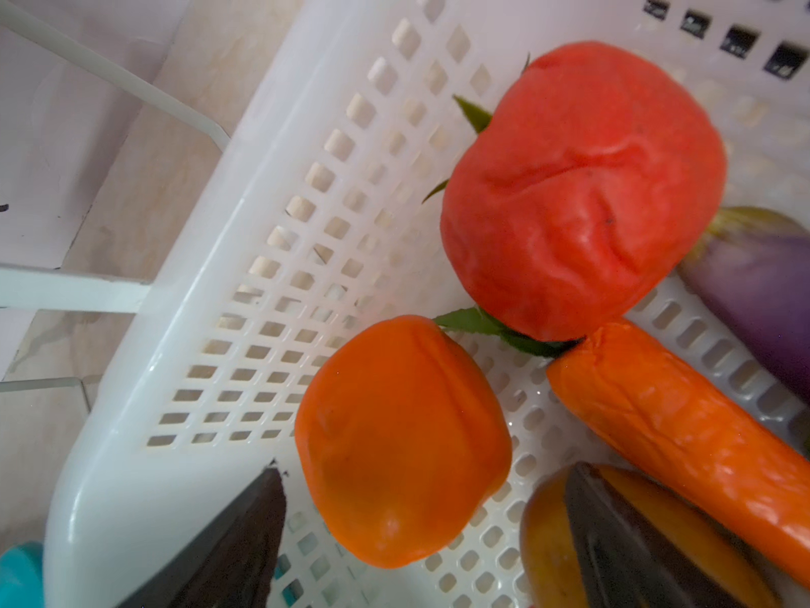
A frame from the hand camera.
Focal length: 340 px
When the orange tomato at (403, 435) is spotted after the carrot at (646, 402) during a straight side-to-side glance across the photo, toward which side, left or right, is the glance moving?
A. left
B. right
A

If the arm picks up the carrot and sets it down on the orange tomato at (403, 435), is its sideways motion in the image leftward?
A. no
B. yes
B

